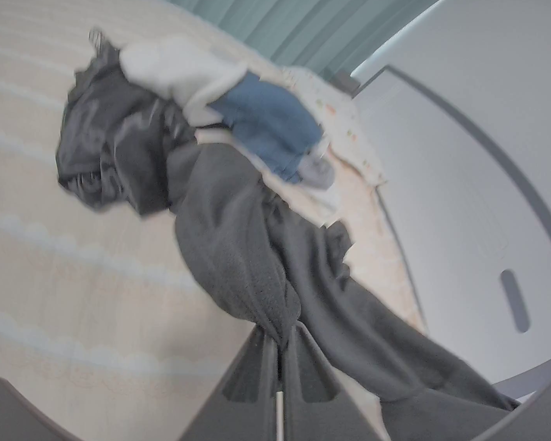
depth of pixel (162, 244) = 18 cm
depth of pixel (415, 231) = 54 cm
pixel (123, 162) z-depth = 15 cm
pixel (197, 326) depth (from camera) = 16 cm
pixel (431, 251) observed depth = 48 cm
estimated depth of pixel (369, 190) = 69 cm
